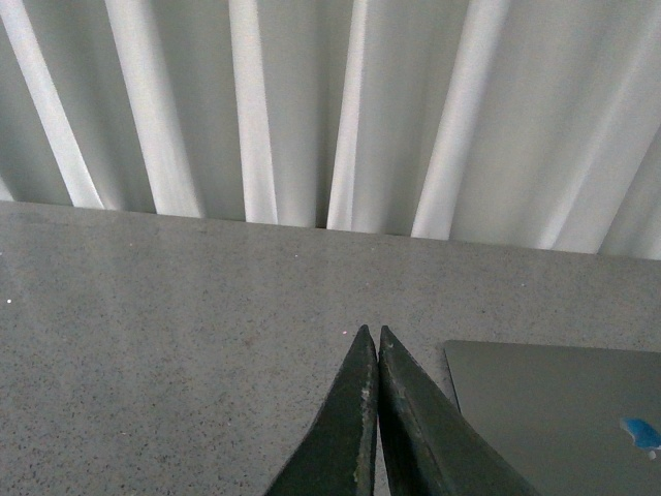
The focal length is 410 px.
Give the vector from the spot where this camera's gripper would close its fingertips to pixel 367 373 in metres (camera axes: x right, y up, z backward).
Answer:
(-0.002, -0.002, 0.022)

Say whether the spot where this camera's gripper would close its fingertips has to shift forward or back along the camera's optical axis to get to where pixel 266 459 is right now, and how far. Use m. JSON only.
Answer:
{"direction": "forward", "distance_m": 0.226}

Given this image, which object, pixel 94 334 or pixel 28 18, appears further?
pixel 28 18

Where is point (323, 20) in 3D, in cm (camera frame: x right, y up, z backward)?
(-0.8, 28.5, -49.8)

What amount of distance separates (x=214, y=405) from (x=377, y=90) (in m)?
0.397

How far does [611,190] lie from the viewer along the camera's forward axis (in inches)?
22.47

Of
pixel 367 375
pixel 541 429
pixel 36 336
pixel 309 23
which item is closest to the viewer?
pixel 367 375

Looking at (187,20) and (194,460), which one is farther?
(187,20)

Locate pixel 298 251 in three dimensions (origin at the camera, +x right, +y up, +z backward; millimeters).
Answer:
(-44, 3, -582)

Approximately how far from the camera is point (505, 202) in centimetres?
61.6

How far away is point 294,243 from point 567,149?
40.0cm

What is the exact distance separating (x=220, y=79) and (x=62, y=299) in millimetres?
336

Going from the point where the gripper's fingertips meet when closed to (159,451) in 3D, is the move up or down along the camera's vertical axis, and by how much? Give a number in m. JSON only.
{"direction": "down", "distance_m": 0.137}

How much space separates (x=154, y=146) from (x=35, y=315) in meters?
0.266

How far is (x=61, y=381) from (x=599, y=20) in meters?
0.692

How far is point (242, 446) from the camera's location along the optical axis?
0.336 meters

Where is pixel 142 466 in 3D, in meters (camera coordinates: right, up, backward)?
(-0.146, -0.164, -0.316)

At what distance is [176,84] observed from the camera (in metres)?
0.537

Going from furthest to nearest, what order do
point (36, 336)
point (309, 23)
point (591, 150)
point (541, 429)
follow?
1. point (591, 150)
2. point (309, 23)
3. point (36, 336)
4. point (541, 429)

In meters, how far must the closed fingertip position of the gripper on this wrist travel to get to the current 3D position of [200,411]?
0.309

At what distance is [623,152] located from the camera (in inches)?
21.11

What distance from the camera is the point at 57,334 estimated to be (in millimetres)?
426

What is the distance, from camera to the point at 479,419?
0.363 m

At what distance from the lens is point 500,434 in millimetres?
352

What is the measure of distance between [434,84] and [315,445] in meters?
0.568

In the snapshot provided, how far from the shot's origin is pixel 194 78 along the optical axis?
546 mm

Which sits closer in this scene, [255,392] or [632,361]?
[255,392]
